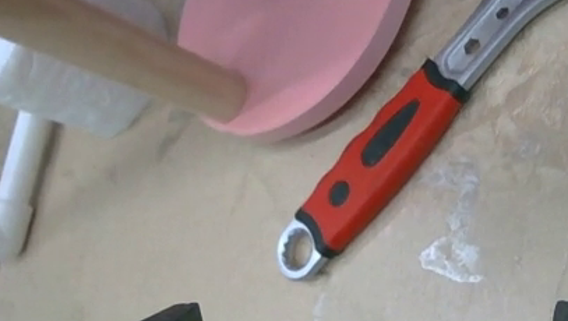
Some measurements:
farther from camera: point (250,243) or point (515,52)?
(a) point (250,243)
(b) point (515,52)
a
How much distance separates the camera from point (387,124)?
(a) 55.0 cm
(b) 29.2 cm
b
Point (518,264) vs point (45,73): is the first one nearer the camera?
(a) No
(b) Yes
b
